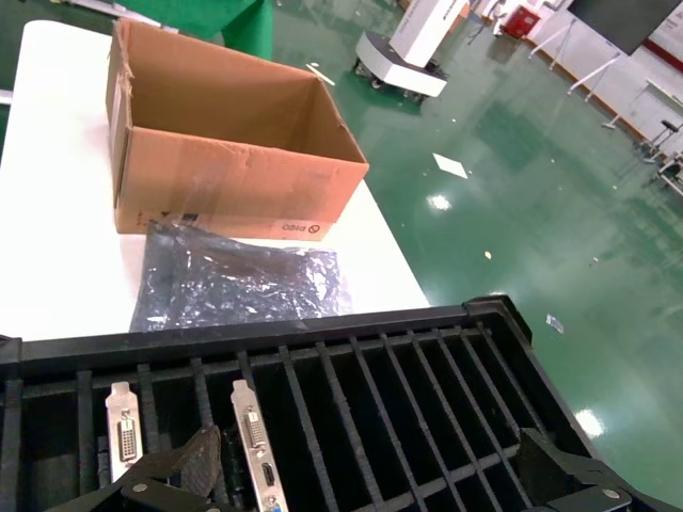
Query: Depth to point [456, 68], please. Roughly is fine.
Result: 485 centimeters
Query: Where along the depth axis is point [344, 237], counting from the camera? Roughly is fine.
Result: 74 centimeters
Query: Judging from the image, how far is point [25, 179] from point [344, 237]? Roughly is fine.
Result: 47 centimeters
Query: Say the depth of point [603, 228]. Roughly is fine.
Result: 363 centimeters
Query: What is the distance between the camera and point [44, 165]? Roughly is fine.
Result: 55 centimeters
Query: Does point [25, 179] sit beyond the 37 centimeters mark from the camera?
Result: Yes
